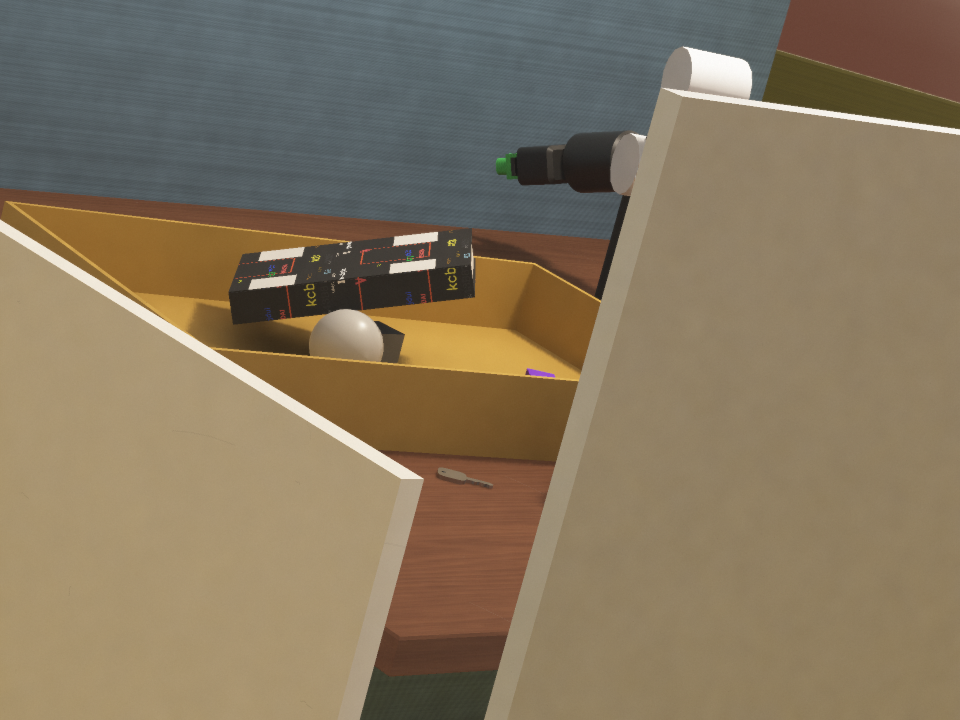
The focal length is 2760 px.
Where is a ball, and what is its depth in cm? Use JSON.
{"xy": [347, 337], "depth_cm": 243.3}
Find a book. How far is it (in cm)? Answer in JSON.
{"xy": [353, 276], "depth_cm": 247.0}
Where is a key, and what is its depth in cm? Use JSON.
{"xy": [459, 478], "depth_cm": 227.5}
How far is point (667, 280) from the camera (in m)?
1.74
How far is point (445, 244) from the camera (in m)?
2.55
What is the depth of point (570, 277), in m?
3.20
